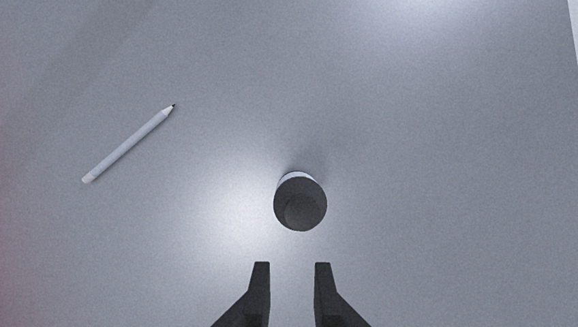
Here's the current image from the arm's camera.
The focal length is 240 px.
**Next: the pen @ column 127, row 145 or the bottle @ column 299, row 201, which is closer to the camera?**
The bottle is nearer.

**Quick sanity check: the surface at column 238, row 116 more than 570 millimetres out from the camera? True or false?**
false

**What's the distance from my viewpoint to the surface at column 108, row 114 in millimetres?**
I'd estimate 297 millimetres.

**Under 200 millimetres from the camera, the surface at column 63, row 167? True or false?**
false

